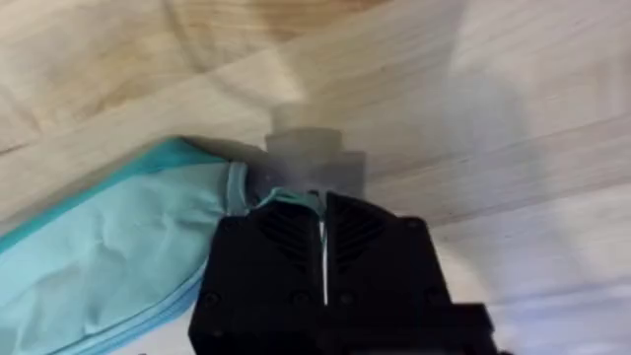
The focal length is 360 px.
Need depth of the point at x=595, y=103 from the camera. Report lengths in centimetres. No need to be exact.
18 cm.
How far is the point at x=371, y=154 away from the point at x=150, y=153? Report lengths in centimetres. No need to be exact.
12 cm.
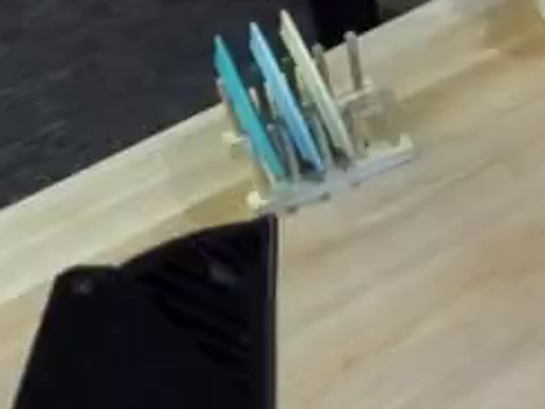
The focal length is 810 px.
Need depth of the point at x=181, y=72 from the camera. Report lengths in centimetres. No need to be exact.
204 cm.
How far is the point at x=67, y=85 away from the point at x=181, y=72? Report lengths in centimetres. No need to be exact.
30 cm.
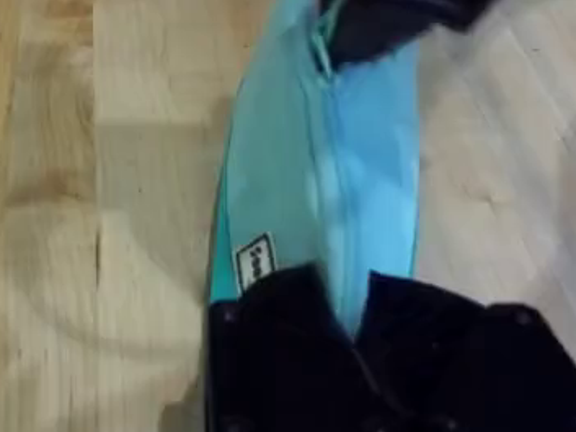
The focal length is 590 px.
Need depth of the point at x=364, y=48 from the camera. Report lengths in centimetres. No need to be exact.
21 cm.
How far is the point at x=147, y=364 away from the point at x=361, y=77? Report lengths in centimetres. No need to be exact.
15 cm.
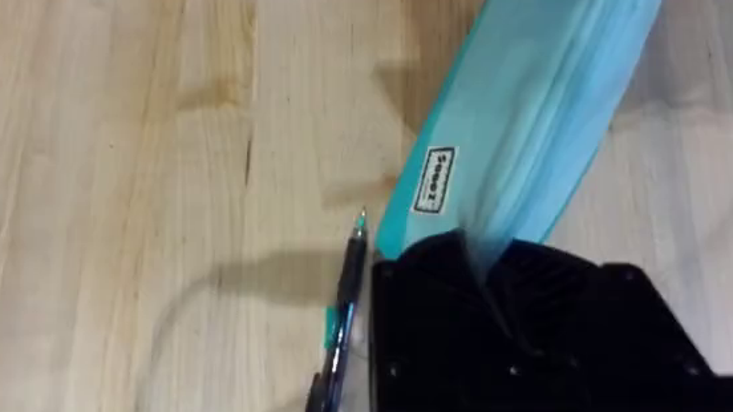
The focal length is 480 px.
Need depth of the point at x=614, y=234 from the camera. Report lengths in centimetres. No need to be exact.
27 cm.
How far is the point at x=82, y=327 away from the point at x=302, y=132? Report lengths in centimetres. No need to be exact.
16 cm.
